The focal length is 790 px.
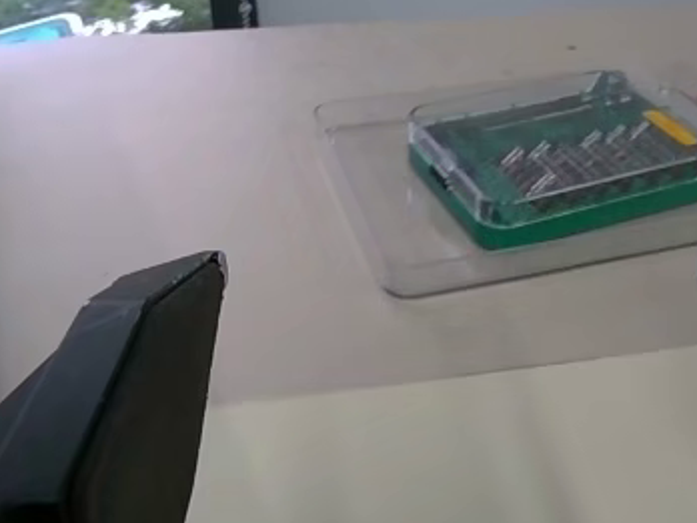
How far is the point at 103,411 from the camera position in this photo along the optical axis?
0.218 ft

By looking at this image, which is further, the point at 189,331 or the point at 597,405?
the point at 597,405

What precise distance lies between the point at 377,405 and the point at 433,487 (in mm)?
41

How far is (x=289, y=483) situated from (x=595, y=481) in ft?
0.337

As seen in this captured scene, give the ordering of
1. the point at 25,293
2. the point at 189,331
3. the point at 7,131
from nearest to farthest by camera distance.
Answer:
the point at 189,331 → the point at 25,293 → the point at 7,131

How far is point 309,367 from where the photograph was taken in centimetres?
31.1

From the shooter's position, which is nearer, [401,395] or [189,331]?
[189,331]

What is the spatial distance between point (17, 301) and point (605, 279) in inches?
10.03

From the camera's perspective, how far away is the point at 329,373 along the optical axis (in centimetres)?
30.8

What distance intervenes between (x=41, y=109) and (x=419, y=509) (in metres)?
0.351

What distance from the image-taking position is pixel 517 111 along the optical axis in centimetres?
42.1

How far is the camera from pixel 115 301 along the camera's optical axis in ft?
0.264

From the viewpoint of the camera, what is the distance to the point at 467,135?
1.312ft

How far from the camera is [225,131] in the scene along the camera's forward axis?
0.457 metres

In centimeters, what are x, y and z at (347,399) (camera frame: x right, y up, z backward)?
(0.0, -5.1, -29.6)

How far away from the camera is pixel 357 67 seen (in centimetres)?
52.3

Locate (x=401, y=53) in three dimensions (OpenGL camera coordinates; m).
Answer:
(0.037, 0.145, -0.543)

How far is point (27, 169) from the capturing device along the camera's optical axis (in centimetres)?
42.9

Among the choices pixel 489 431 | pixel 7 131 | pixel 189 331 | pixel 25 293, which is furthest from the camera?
pixel 7 131

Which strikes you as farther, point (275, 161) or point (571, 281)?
point (275, 161)

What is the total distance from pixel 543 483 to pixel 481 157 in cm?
17.5

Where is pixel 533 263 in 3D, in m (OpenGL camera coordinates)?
(0.083, -0.001, -0.353)

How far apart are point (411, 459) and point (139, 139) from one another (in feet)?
0.872
